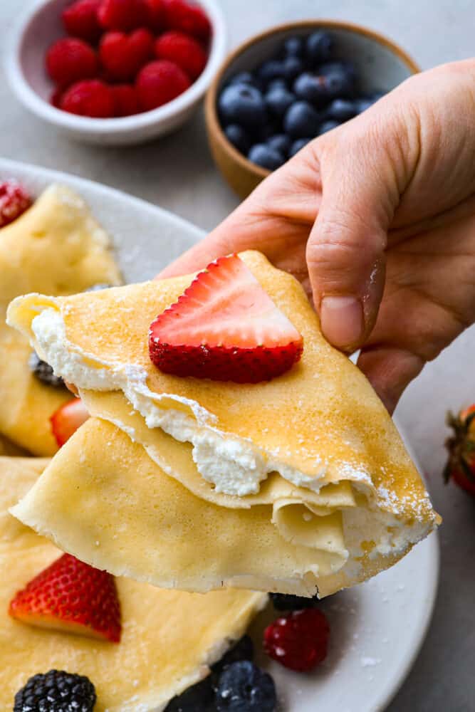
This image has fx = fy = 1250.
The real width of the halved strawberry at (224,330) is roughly 41 millimetres.
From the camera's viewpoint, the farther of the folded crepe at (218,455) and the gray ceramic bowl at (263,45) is the gray ceramic bowl.
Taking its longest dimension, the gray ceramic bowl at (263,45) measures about 83 millimetres.
